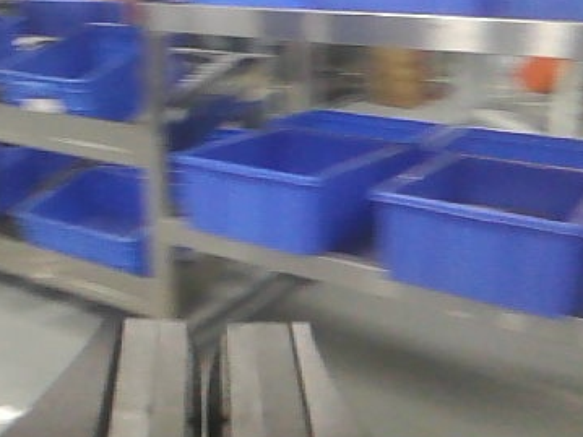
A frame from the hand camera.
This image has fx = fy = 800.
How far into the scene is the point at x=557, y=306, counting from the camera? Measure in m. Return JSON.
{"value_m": 1.40}

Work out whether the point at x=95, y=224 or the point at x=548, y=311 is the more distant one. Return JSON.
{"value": "point at x=95, y=224"}

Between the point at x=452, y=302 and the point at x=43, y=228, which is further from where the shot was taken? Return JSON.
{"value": "point at x=43, y=228"}

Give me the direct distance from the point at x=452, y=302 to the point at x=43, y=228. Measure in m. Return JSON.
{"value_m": 1.16}

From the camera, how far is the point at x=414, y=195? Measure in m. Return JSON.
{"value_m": 1.59}

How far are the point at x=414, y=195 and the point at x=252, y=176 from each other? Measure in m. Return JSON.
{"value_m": 0.32}

